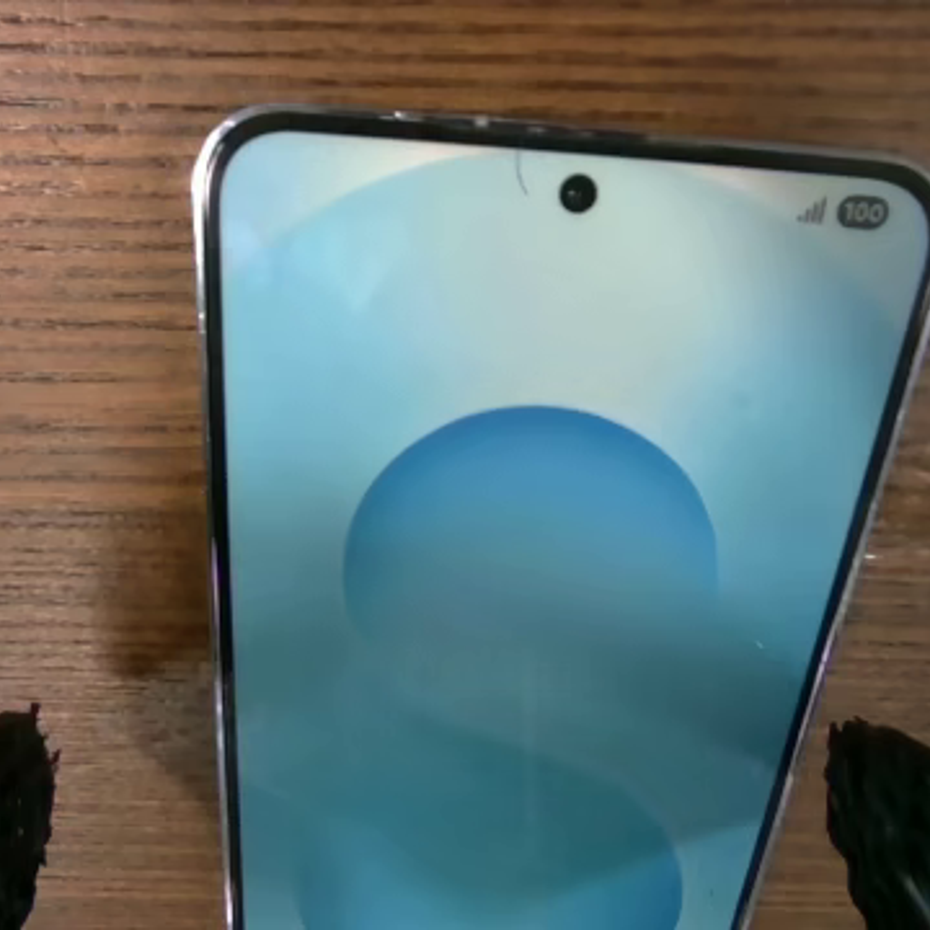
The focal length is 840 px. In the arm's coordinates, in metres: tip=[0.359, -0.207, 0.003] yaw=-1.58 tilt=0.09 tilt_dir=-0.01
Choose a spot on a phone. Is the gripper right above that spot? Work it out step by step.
Phone: pixel (567, 331)
Where the gripper would land: (448, 735)
Offset right in the image ≈ 0.012 m
Offset up in the image ≈ 0.048 m
Image right, in the arm's axes = (cos(yaw), sin(yaw)) = (cos(-1.58), sin(-1.58)) = (-0.009, -1.000)
Image up, in the arm's axes = (-sin(yaw), cos(yaw)) = (1.000, -0.009)
Move = offset right * image right + offset up * image up = 0.012 * (-0.009, -1.000) + 0.048 * (1.000, -0.009) = (0.048, -0.012) m
Goal = tip + move = (0.359, -0.207) + (0.048, -0.012) = (0.407, -0.219) m
Distance to move = sqrt(0.048^2 + (-0.012)^2) = 0.049 m
Lined up (within 0.02 m)? 0.049 >= 0.02, so no
